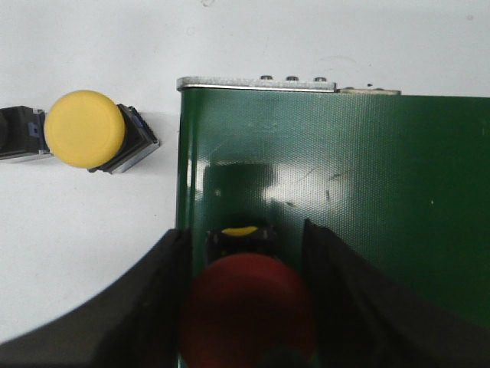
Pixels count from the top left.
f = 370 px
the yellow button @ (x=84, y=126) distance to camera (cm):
18
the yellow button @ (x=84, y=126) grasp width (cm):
4
